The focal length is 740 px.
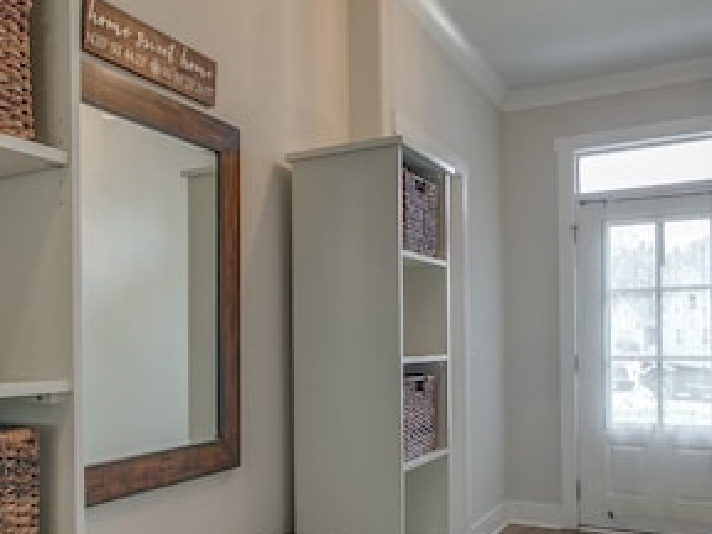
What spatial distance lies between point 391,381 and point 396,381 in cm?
2

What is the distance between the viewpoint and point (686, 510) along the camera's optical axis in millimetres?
4123

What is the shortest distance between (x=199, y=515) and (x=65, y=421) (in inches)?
41.3

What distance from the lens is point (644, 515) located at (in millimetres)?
4228

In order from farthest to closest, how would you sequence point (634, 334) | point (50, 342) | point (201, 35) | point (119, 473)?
point (634, 334)
point (201, 35)
point (119, 473)
point (50, 342)

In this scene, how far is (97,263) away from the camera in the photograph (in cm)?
177

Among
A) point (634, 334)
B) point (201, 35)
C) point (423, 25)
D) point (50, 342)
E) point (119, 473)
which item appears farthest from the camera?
point (634, 334)

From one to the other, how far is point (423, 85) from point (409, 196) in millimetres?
1224

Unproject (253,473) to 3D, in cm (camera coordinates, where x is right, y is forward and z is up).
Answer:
(-33, 228, -66)

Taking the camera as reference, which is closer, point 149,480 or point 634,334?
point 149,480

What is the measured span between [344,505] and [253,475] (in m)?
0.32

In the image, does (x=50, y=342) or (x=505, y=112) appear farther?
(x=505, y=112)

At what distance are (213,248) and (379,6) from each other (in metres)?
1.44

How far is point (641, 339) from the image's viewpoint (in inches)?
170

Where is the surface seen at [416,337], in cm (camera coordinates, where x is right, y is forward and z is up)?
(23, 282, -28)

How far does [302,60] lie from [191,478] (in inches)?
61.9

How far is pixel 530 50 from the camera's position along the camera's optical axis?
411 cm

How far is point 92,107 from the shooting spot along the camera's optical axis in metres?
1.78

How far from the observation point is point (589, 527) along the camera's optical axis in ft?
14.3

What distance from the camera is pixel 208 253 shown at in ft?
7.08

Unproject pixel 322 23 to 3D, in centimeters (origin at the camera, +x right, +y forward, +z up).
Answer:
(-14, 295, 92)

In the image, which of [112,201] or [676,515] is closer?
[112,201]

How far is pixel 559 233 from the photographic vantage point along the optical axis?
14.9 ft
